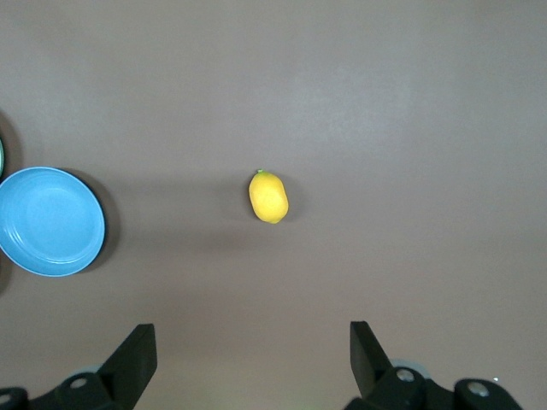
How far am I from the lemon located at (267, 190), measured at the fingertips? roughly 0.382m
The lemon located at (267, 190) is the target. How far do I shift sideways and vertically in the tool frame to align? 0.001m right; 0.043m up
